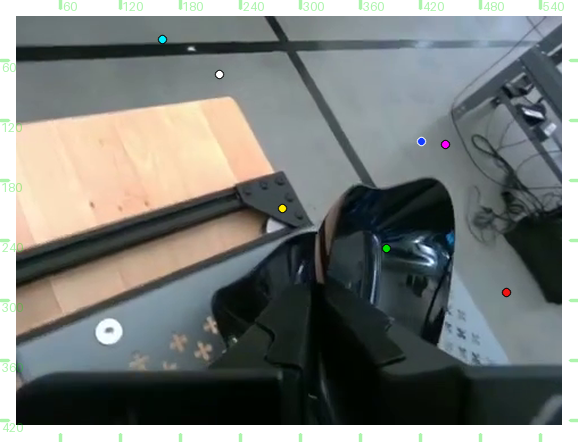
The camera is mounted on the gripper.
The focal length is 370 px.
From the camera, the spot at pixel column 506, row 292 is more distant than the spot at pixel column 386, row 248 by 178 centimeters.
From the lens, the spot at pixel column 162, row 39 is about 153 centimeters away.
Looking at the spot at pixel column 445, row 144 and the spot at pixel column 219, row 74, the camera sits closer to the spot at pixel column 219, row 74.
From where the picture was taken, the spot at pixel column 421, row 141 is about 214 centimeters away.
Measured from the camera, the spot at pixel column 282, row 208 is 36 centimeters away.
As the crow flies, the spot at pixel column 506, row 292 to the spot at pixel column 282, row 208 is 196 centimeters.
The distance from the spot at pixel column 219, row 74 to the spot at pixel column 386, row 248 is 164 centimeters.
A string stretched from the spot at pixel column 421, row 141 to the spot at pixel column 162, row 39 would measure 146 centimeters.
